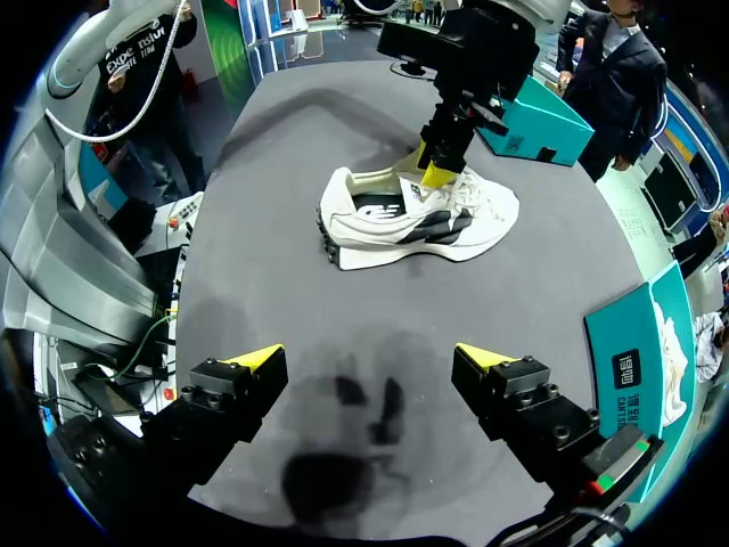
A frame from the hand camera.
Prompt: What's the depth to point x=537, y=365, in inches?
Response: About 2.6in

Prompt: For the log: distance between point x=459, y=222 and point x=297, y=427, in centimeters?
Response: About 30.5cm

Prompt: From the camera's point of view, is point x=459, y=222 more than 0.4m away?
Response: No

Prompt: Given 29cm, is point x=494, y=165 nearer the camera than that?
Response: No

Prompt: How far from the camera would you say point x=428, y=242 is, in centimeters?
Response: About 29.3cm

